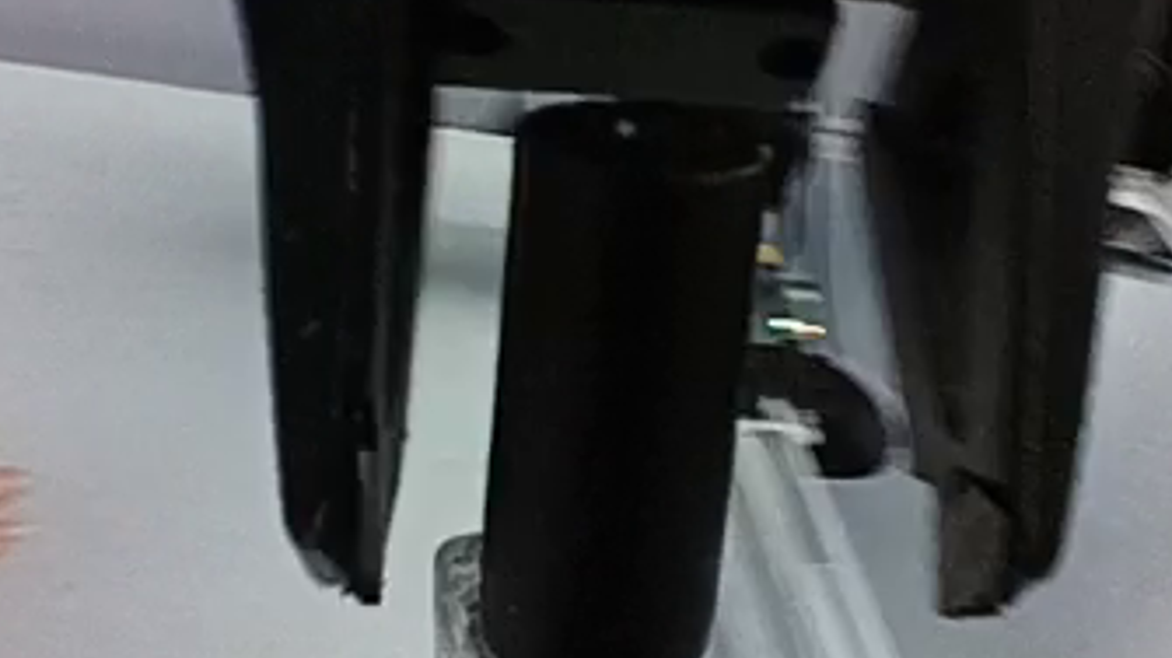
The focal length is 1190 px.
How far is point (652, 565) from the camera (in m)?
0.069
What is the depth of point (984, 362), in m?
0.102
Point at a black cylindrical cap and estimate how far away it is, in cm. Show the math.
Location: (634, 225)
Edge pixels: (499, 391), (736, 410)
Apparent size = √((736 − 499)² + (410 − 391)²) = 238 px
Actual size ≈ 1.4 cm
Distance from the camera = focal length × actual size / apparent size = 1190 × 1.4 / 238 = 7.0 cm
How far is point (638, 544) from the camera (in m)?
0.069
